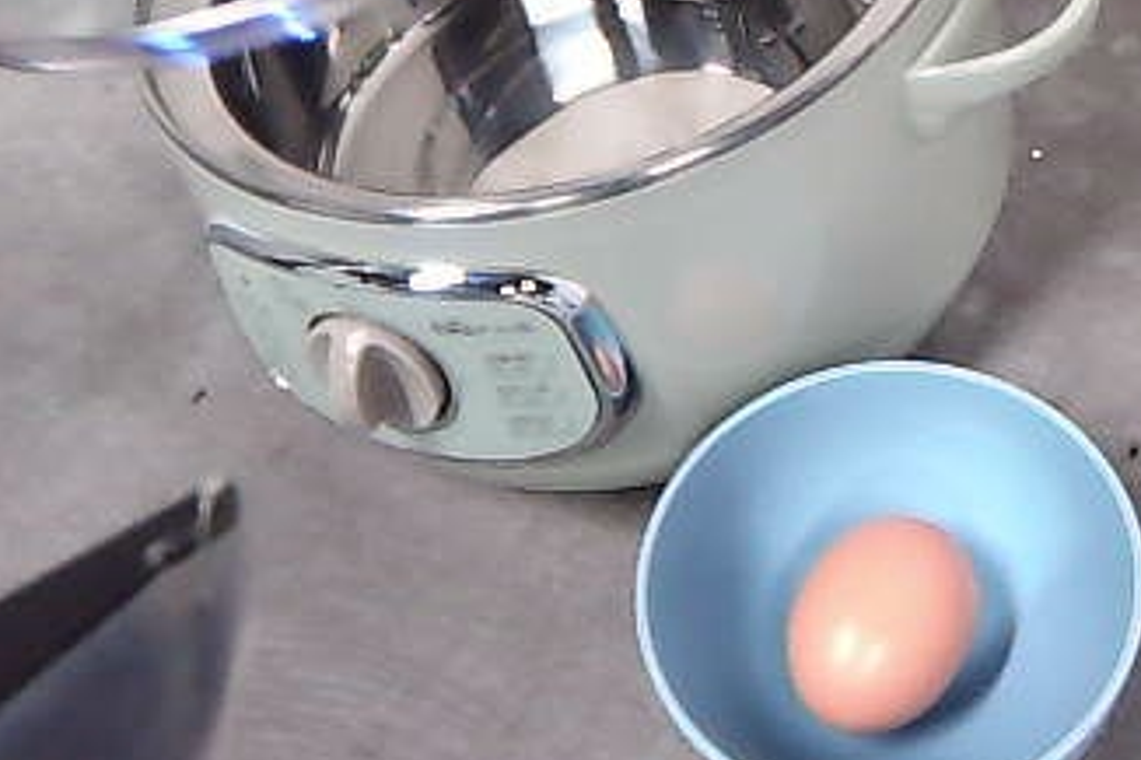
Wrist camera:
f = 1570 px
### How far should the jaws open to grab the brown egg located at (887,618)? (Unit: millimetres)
42 mm.

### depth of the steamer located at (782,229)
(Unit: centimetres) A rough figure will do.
38 cm.

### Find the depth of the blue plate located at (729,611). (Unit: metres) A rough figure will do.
0.40 m.

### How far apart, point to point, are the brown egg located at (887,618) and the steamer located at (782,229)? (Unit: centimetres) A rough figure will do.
10 cm.

